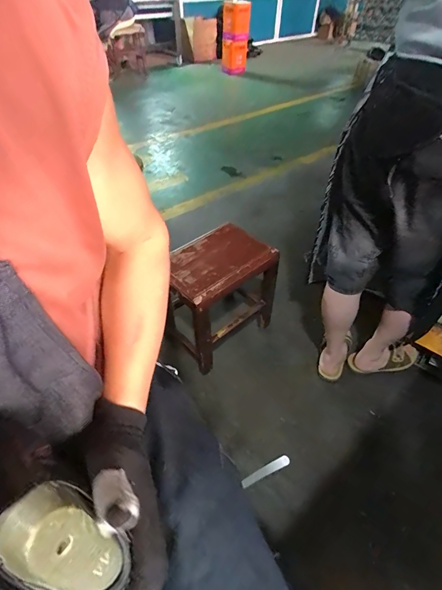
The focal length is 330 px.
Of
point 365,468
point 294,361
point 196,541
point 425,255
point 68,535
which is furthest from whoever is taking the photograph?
point 294,361

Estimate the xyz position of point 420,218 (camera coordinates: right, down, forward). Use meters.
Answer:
(0.425, -0.163, 0.704)

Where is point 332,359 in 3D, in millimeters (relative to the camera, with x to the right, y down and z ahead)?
(394, 227, 1161)

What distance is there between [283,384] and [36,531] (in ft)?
3.82

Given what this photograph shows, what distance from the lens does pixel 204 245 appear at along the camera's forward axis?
1090 millimetres

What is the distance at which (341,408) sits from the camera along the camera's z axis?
1.18m

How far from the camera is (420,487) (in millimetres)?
972

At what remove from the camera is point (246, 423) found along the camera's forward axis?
3.808 ft

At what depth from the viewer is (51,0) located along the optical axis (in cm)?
17.7

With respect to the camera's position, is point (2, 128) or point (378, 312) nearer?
point (2, 128)

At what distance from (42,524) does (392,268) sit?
0.90 meters

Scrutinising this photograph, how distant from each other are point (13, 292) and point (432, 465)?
1.25 meters

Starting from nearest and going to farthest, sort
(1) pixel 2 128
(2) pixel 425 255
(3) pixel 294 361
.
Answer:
(1) pixel 2 128 < (2) pixel 425 255 < (3) pixel 294 361

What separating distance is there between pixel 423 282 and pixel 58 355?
86.6 cm

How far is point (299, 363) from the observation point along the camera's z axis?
1305mm

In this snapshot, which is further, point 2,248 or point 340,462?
point 340,462

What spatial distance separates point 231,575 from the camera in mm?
303

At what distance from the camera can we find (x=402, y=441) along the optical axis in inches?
42.83

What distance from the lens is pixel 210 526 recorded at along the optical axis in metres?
0.33

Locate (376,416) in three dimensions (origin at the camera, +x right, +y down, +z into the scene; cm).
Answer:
(54.6, 42.6, 115.6)

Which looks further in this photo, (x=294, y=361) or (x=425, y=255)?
(x=294, y=361)

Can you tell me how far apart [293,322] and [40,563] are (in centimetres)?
132.4

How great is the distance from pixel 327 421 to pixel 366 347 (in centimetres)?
29.4
